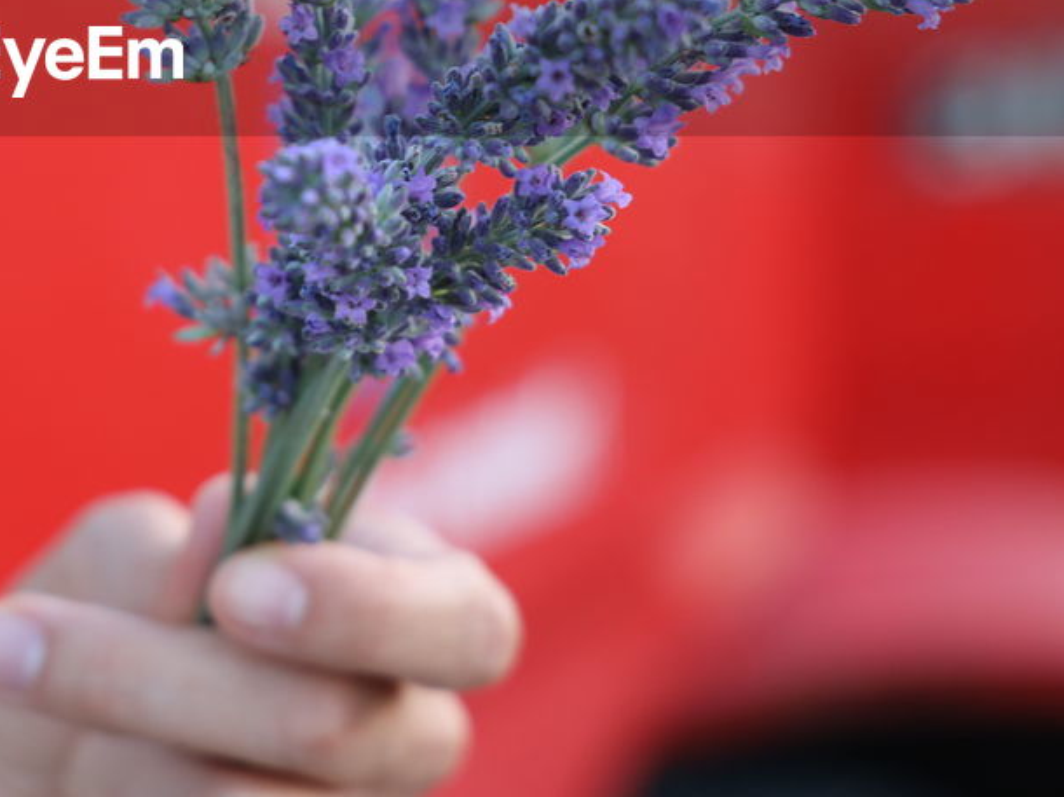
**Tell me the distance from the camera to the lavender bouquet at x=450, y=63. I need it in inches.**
20.0 inches

